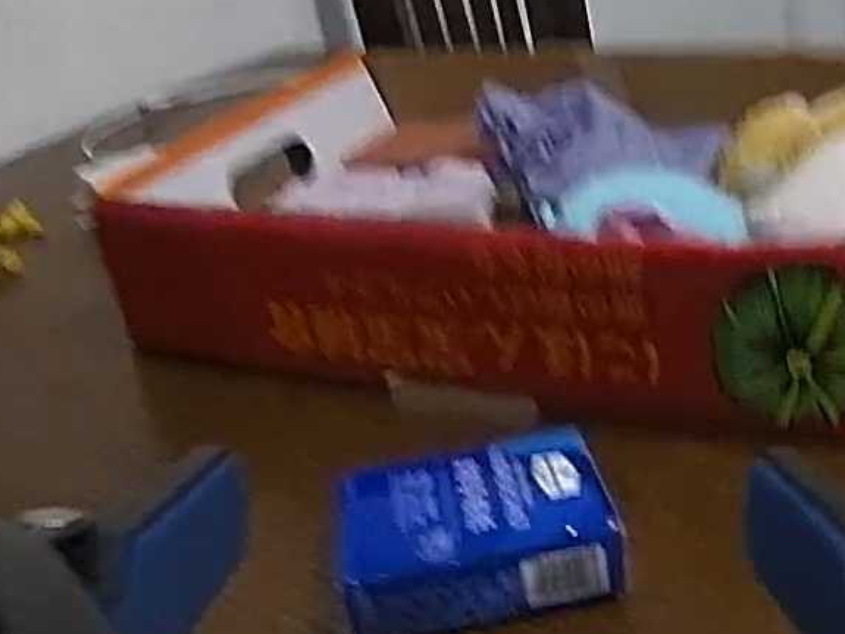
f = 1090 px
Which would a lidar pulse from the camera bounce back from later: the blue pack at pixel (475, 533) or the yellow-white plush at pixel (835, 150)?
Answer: the yellow-white plush
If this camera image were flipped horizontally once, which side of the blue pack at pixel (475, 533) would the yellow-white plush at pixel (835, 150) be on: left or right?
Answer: left
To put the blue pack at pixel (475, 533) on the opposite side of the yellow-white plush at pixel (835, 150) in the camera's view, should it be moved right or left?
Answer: right
